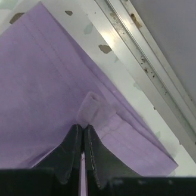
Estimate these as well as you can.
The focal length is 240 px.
depth at the point at (175, 91): 28.8 centimeters
the metal rail at (146, 57) / the shirt at (9, 117) distance: 15.4 centimeters
sensor-to-point at (77, 2) distance: 20.4 centimeters
nearest to cam (the metal rail at (146, 57)|the shirt at (9, 117)): the shirt
the point at (121, 105) z distance from camera: 23.0 centimeters
the point at (77, 2) → the point at (121, 105) length: 10.2 centimeters
the point at (154, 139) distance from lens: 26.1 centimeters
